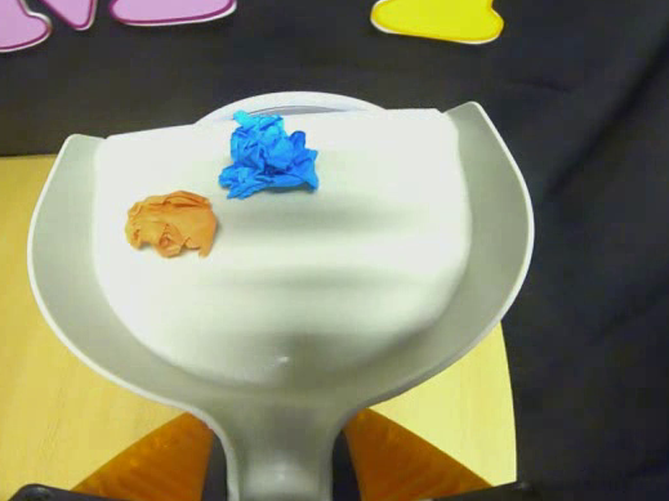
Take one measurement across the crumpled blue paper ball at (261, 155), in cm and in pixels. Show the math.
Real size ≈ 4.0 cm
Edge pixels: (230, 155), (316, 155)
Apparent size = 316 - 230 = 86 px
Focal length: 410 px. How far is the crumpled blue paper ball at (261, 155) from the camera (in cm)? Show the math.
Depth = focal length * real size / apparent size = 410 * 4.0 / 86 = 19.1 cm
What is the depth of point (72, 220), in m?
0.173
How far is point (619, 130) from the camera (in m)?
0.487
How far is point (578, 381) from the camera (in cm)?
58.8
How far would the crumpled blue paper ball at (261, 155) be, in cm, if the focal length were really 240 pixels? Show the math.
Depth = focal length * real size / apparent size = 240 * 4.0 / 86 = 11.2 cm
